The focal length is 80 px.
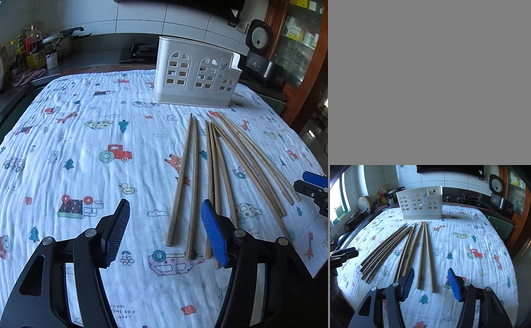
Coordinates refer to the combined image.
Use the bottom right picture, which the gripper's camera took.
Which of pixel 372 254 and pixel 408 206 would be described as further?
pixel 408 206

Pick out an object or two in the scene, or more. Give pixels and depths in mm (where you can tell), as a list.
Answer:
- white utensil holder [419,205]: 267 mm
- wooden chopsticks [421,252]: 184 mm
- rice cooker [499,197]

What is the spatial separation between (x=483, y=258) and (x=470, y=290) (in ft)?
0.46

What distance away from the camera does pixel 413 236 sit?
0.773 ft

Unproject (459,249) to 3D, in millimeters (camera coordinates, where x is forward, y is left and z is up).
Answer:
(188, -75, 2)

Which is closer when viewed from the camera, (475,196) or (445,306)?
(445,306)

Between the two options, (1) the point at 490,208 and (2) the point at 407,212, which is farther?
(1) the point at 490,208

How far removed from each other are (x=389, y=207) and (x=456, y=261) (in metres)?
0.84

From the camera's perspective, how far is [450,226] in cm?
26.0

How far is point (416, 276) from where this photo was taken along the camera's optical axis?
5.94 inches

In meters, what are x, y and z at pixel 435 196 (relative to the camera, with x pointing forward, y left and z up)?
(0.232, -0.021, 0.197)

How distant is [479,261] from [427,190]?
0.28 metres

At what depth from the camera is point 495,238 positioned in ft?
0.67

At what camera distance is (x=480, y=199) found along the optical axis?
0.75m

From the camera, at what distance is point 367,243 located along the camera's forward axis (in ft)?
0.81

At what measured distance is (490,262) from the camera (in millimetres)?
151

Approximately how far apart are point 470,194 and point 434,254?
110.9 cm

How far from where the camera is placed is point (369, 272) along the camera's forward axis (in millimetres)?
159
